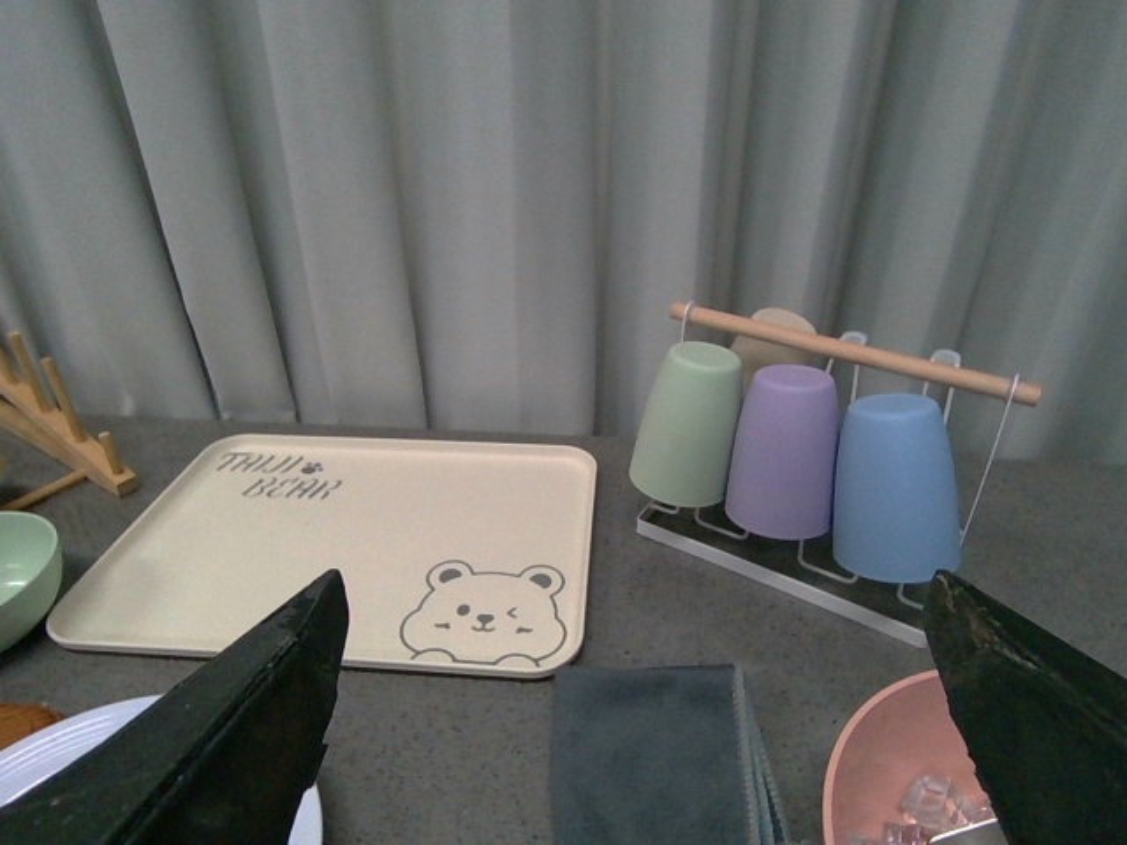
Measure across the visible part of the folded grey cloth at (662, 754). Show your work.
Actual size ≈ 12.1 cm
Endpoints: (552, 754), (766, 754)
Apparent size = 766 − 552 = 214 px
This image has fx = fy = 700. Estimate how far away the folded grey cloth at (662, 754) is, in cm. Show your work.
Depth = focal length × actual size ÷ apparent size = 700 × 12.1 ÷ 214 = 39.6 cm
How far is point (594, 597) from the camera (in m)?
0.517
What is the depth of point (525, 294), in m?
0.639
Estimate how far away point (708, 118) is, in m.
0.571
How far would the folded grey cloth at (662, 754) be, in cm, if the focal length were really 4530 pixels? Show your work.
Depth = focal length × actual size ÷ apparent size = 4530 × 12.1 ÷ 214 = 256.1 cm
